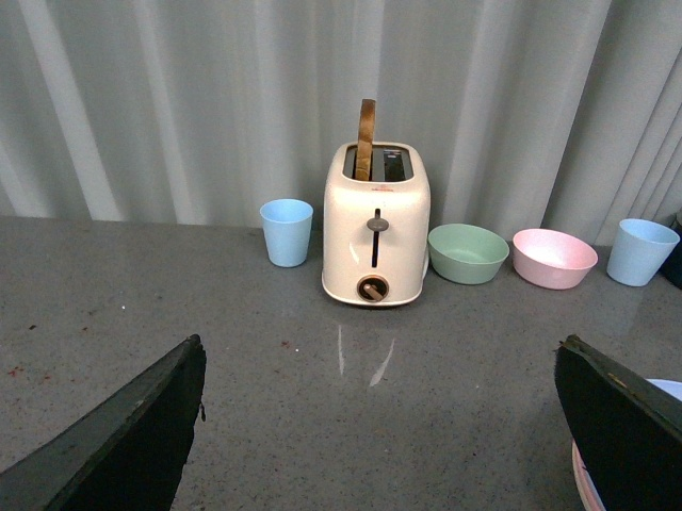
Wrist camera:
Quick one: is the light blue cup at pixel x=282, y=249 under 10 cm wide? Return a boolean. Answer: True
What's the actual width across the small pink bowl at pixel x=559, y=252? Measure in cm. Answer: 12 cm.
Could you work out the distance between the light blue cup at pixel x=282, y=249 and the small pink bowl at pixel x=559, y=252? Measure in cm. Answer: 44 cm.
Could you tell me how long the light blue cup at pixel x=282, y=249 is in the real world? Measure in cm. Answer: 11 cm.
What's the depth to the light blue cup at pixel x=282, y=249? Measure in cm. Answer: 63 cm.
